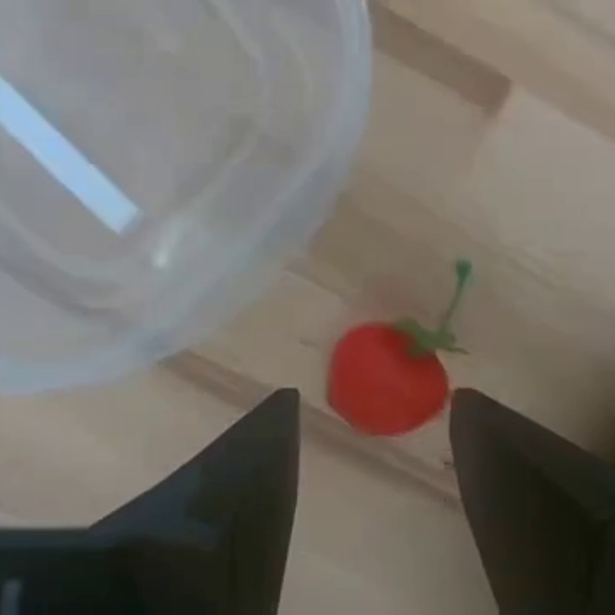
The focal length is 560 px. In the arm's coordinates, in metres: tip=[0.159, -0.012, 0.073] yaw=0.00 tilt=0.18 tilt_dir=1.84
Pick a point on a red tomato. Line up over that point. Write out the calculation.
Red tomato: at (388, 376)
Spot straight below the gripper: (372, 315)
Gap right in the picture ≈ 0.005 m
Gap up in the picture ≈ -0.015 m
Picture right, in the arm's axes = (cos(yaw), sin(yaw)) = (cos(0.00), sin(0.00)) = (1.000, 0.000)
Picture up, in the arm's axes = (-sin(yaw), cos(yaw)) = (0.000, 1.000)
Move = gap right × picture right + gap up × picture up = 0.005 × (1.000, 0.000) + (-0.015) × (0.000, 1.000) = (0.005, -0.015) m
Goal = tip + move = (0.159, -0.012) + (0.005, -0.015) = (0.164, -0.027) m
Distance to move = √(0.005² + (-0.015)²) = 0.016 m
Lined up to begin with (within 0.02 m)? 0.016 < 0.02, so yes
